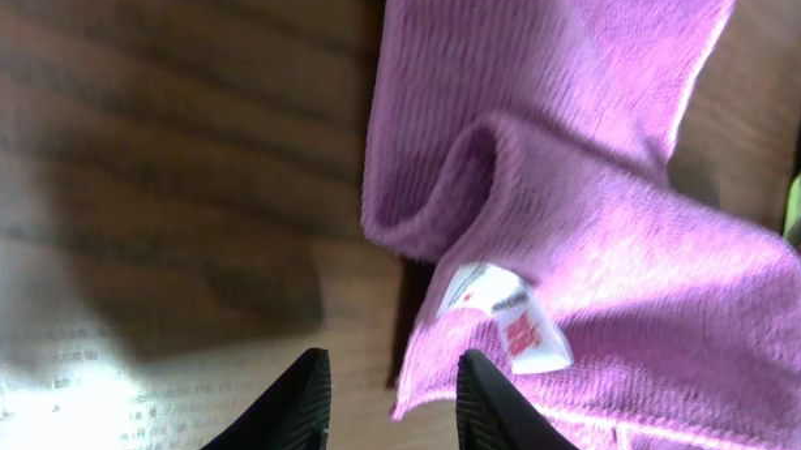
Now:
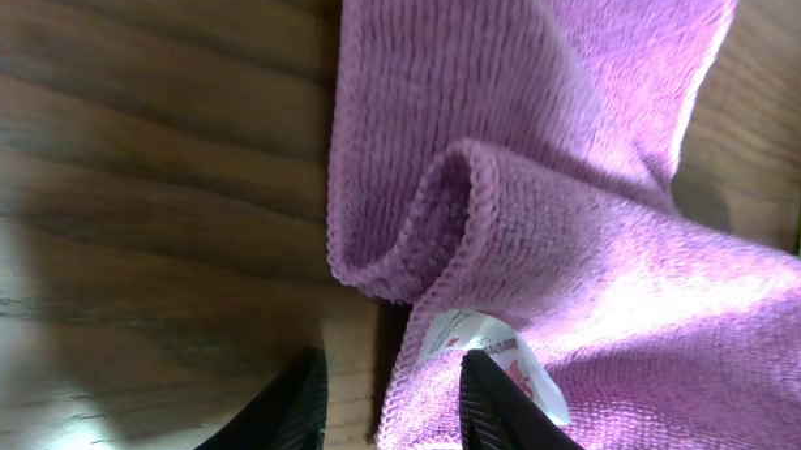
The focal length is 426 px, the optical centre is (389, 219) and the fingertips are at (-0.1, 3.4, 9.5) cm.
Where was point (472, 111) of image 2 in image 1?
[499, 88]
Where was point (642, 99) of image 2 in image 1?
[646, 85]
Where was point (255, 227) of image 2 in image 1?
[299, 186]
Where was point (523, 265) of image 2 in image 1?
[537, 226]
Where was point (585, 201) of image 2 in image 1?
[592, 172]
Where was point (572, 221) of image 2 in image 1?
[581, 188]
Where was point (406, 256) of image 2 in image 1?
[433, 217]
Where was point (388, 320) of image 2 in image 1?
[413, 271]
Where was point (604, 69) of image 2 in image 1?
[614, 55]
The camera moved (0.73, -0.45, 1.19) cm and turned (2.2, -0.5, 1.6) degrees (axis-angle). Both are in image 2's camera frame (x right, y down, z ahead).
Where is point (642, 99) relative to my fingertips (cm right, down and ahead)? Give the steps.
Match in image 1: (646, 85)
Lens distortion: small
With the camera's turn undone = (646, 85) rotated by (-2.2, 0.5, -1.6) degrees = (644, 95)
Disparity in y = 95 - 99 = -4 px, too small to triangulate
Depth by eye ~ 11.4 cm
Right of the camera ~ 6.9 cm
Down from the camera ~ -3.3 cm
From the fingertips = (right, down, depth) - fingertips = (6.9, -3.3, 11.4) - (-0.1, 3.4, 9.5) = (7.0, -6.7, 1.9) cm
Is that point where the fingertips would close? no
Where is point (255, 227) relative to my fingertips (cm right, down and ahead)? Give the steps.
Match in image 1: (299, 186)
Lens distortion: small
With the camera's turn undone = (299, 186) rotated by (-2.2, 0.5, -1.6) degrees = (302, 205)
Disparity in x = 302 - 255 = 47 px
Pixels from centre = 302 - 389 = -87 px
Depth = (focal length * move right - pixels from centre * move ahead) / disparity = (426 * 0.73 - (-87) * 1.19) / 47 = (310.98 - (-103.53)) / 47 = 414.51 / 47 = 8.8 cm
Right of the camera = (x - centre x) * depth / focal length = (255 - 389) * 8.8 / 426 = -2.8 cm
Down from the camera = (y - centre y) * depth / focal length = (227 - 219) * 8.8 / 426 = 0.2 cm
From the fingertips = (right, down, depth) - fingertips = (-2.8, 0.2, 8.8) - (-0.1, 3.4, 9.5) = (-2.7, -3.2, -0.7) cm
Is that point where the fingertips would close? no
